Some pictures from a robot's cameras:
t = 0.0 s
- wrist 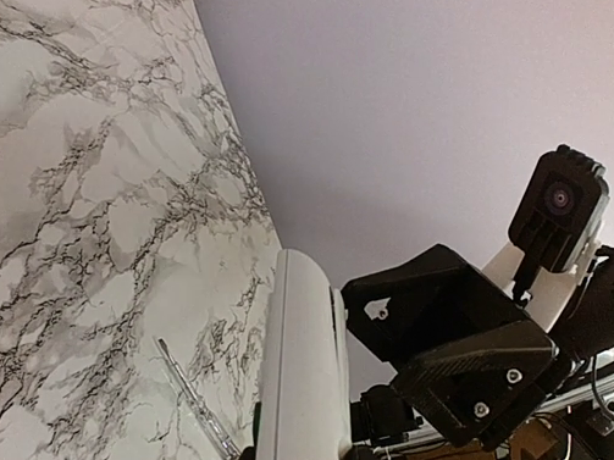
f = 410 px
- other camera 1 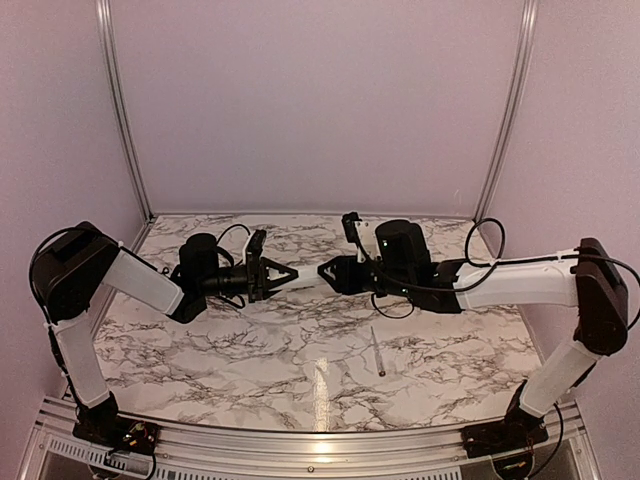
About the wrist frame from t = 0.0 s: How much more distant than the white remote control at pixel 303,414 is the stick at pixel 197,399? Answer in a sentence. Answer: Along the depth axis, the stick at pixel 197,399 lies beyond the white remote control at pixel 303,414 by 0.233m.
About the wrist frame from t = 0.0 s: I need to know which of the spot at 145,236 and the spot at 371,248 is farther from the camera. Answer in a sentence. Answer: When the spot at 145,236 and the spot at 371,248 are compared by camera distance, the farther is the spot at 371,248.
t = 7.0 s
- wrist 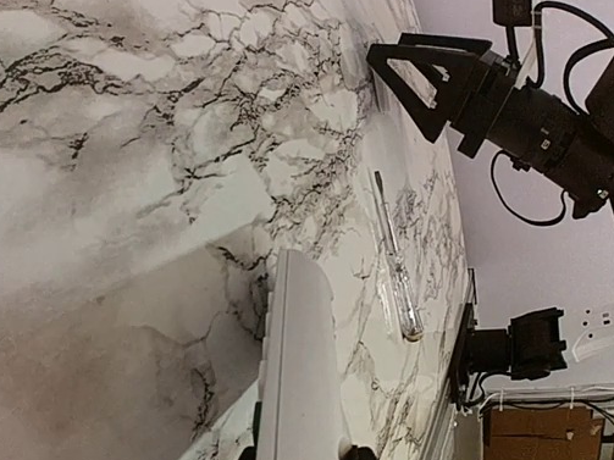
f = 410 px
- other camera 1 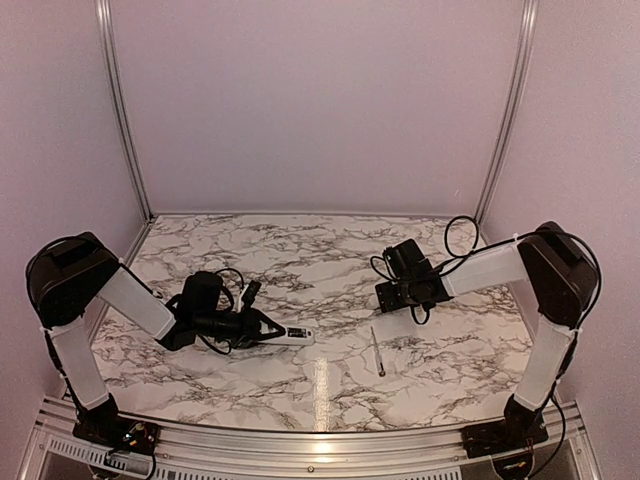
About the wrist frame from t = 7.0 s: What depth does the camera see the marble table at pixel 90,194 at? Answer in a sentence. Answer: The estimated depth of the marble table at pixel 90,194 from the camera is 0.094m.
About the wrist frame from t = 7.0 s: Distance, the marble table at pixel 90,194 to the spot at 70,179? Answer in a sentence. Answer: From the marble table at pixel 90,194 to the spot at 70,179 it is 0.007m.
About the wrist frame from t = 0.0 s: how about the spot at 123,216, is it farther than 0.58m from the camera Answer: Nope.
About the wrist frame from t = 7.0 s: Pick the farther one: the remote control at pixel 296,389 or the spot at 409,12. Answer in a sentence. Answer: Ranking the remote control at pixel 296,389 and the spot at 409,12 by depth, the farther comes out as the spot at 409,12.
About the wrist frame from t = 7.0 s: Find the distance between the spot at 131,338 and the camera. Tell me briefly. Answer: The spot at 131,338 lies at roughly 0.099m from the camera.
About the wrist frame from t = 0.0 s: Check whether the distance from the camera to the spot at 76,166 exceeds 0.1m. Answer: Yep.
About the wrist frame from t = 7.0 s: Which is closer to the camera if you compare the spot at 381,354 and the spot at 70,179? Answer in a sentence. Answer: Of the spot at 381,354 and the spot at 70,179, nearest the camera position is the spot at 70,179.
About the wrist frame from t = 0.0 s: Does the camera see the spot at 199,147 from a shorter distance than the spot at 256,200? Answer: Yep.
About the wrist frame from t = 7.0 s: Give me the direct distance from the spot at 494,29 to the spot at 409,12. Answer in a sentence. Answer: distance from the spot at 494,29 to the spot at 409,12 is roughly 0.168m
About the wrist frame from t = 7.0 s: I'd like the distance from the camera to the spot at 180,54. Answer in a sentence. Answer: The camera's distance to the spot at 180,54 comes out to 0.126m.
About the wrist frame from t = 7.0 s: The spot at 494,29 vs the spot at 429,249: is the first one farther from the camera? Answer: Yep.
